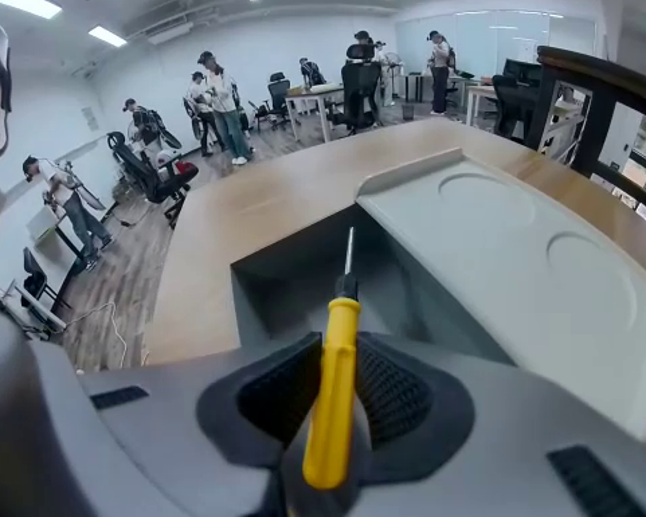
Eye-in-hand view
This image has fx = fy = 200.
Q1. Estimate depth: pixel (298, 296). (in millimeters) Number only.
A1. 196

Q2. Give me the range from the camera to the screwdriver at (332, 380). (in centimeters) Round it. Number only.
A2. 10

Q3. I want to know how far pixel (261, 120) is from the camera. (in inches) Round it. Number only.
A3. 165

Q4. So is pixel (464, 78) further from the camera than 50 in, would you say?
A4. Yes

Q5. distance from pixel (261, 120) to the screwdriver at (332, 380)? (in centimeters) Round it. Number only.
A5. 555

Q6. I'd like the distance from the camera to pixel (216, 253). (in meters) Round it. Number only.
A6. 0.27

